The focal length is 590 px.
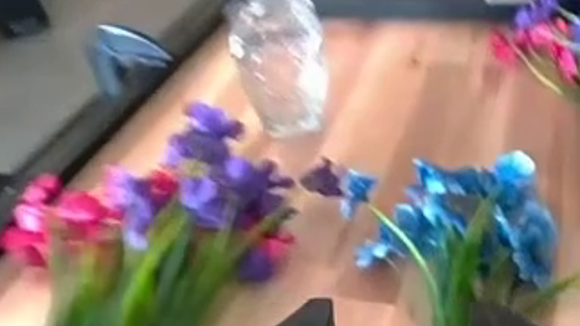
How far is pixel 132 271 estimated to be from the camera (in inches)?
13.41

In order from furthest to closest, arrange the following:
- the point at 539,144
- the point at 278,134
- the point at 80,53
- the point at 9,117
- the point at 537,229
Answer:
1. the point at 80,53
2. the point at 9,117
3. the point at 278,134
4. the point at 539,144
5. the point at 537,229

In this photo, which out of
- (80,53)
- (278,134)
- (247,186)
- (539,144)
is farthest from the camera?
(80,53)

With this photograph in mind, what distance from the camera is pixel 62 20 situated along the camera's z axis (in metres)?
3.310

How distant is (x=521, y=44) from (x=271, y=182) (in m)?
0.272

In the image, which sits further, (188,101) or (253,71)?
(188,101)

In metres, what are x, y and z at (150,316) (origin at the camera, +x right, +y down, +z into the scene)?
(-0.076, 0.084, 0.322)

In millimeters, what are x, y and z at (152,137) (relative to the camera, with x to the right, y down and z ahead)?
(-115, -20, 516)

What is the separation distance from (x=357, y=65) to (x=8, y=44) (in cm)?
302.9

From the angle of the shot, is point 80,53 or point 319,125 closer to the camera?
point 319,125

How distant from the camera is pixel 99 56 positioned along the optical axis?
0.616 metres

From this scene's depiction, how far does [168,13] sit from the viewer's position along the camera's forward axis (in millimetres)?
3162

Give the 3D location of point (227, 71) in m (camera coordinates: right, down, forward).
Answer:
(-0.059, -0.088, 0.594)

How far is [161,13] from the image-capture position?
317.6 centimetres

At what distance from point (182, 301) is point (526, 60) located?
1.187 ft

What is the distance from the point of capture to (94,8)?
3.388 m

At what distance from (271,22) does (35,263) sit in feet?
0.745

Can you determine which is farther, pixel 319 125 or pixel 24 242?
pixel 319 125

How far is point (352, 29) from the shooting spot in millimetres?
623

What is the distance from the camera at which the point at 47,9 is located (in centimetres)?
348.4

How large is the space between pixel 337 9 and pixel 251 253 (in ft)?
1.244

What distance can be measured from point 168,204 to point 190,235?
0.116ft

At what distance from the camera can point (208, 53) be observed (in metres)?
0.631
